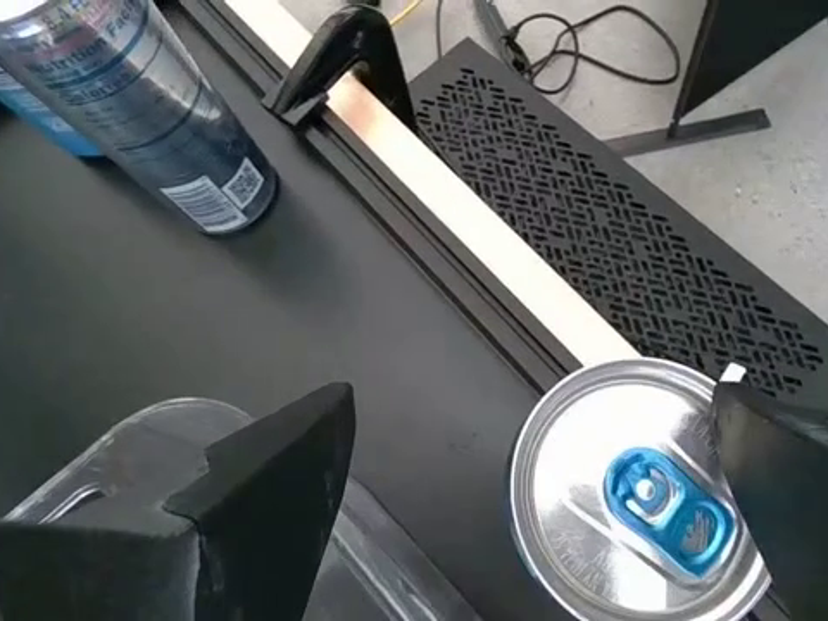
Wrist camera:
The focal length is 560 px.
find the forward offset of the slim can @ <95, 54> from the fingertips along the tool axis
10.1 centimetres
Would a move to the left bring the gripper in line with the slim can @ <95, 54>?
yep
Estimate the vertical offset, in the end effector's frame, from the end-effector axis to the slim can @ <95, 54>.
up 7.1 centimetres
